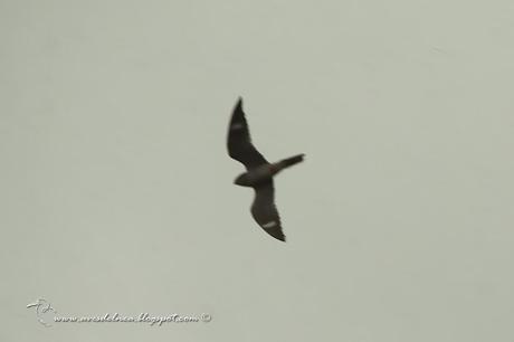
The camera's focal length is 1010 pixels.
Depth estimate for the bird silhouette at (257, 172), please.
The depth is 127.5in.

